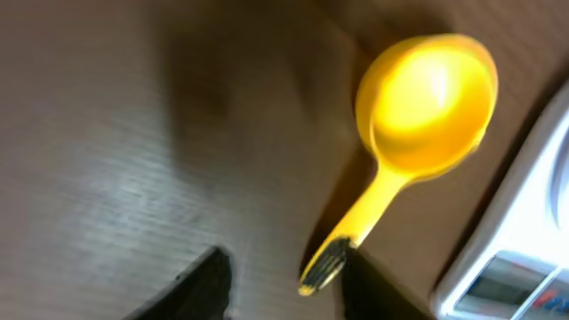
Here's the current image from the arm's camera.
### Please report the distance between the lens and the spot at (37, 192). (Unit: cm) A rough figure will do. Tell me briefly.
The spot at (37, 192) sits 13 centimetres from the camera.

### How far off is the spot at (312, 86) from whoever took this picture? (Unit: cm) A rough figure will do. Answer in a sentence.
Looking through the camera, the spot at (312, 86) is about 15 centimetres away.

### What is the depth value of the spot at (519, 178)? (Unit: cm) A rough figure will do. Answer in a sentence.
From the lens, the spot at (519, 178) is about 18 centimetres away.

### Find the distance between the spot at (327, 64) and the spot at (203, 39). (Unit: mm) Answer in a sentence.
The actual distance between the spot at (327, 64) and the spot at (203, 39) is close to 61 millimetres.

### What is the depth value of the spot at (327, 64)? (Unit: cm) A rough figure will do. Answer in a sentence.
The distance from the camera to the spot at (327, 64) is 15 centimetres.

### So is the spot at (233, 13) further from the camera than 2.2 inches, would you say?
yes

